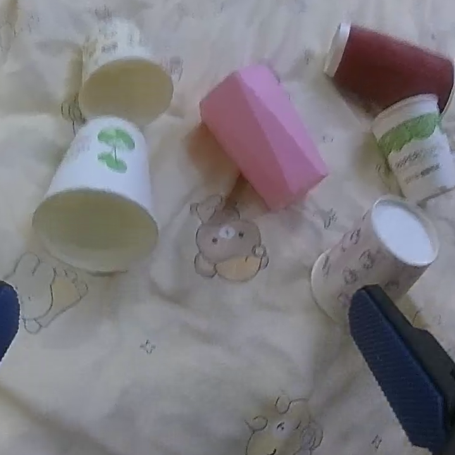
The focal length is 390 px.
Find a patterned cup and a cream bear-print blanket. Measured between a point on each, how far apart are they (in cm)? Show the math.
Patterned cup: pixel (124, 76), depth ~ 26.6 cm
Cream bear-print blanket: pixel (181, 402), depth ~ 17.8 cm
Difference across the image ~ 19.2 cm
Depth difference = 26.6 - 17.8 = 8.8 cm
Straight-line distance = sqrt(difference across the image**2 + depth difference**2) = sqrt(19.2**2 + 8.8**2) = 21.1 cm
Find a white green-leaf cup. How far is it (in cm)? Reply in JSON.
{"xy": [102, 193], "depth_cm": 19.3}
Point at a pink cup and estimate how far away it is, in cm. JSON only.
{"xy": [263, 139], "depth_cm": 26.3}
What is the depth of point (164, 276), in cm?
24.4
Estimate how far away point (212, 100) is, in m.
0.279
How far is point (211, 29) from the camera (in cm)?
38.8
